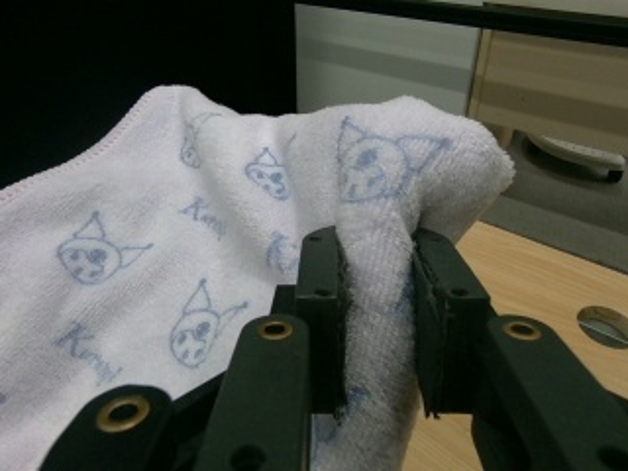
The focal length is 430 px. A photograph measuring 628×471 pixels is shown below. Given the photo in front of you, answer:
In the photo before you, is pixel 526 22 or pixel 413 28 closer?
pixel 526 22

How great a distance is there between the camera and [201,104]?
18.2 cm

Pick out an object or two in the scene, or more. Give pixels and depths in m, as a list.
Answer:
- towel (214, 236): 0.142 m

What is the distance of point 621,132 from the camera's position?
117.0 centimetres

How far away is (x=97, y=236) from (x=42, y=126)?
104.5cm

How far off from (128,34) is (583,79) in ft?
3.985

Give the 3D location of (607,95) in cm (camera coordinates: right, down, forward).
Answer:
(82.1, -39.3, 114.5)

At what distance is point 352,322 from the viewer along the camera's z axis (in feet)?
0.287

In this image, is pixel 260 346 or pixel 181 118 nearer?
pixel 260 346

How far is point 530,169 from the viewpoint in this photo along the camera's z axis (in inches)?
67.88

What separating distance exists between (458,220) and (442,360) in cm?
4.1

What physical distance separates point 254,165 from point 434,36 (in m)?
1.363

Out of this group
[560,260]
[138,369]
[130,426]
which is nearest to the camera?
[130,426]

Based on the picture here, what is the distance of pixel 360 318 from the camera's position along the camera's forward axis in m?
0.087

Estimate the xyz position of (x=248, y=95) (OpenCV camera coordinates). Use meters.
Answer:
(-0.216, -0.466, 1.425)

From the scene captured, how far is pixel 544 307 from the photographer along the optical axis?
38.7 centimetres

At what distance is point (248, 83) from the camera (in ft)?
4.600

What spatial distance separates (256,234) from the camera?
0.417ft
